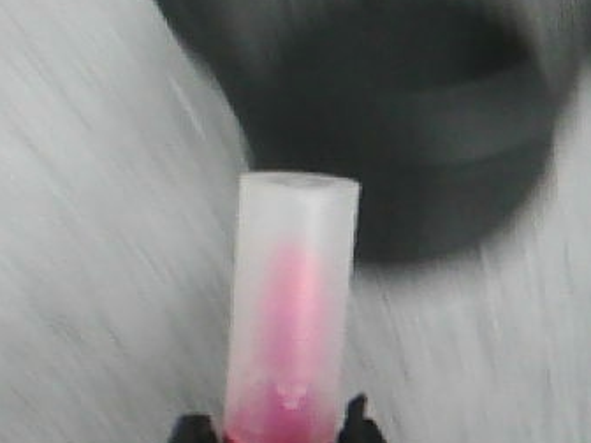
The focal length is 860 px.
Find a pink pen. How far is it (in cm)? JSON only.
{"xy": [296, 217], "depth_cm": 10.7}
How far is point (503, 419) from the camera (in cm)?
20.7
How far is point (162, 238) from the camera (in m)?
0.230
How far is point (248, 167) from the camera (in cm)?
23.2
